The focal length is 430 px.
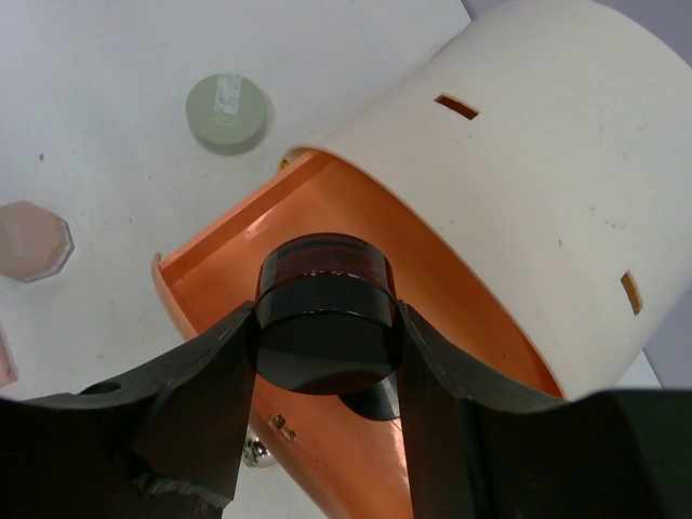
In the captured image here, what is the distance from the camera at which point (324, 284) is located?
0.403 feet

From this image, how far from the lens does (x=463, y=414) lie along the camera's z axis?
62mm

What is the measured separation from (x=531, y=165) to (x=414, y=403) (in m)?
0.12

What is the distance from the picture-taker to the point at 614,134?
190 millimetres

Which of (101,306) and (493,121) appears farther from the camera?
(101,306)

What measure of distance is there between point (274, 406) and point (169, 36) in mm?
429

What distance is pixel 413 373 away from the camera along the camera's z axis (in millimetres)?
105

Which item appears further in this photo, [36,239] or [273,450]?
[36,239]

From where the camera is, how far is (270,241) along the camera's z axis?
233mm

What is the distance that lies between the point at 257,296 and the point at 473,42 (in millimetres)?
184

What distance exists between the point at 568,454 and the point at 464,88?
7.57 inches

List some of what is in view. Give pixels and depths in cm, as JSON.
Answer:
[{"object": "dark round jar", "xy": [324, 314], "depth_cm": 11.7}]

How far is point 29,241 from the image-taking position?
1.168ft

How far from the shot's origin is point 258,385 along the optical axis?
0.18 m

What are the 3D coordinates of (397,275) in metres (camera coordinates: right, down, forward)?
(0.028, 0.005, 0.237)

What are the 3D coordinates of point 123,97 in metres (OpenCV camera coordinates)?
(-0.225, -0.170, 0.423)

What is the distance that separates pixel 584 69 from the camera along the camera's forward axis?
200 millimetres

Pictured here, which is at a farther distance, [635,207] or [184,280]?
[184,280]
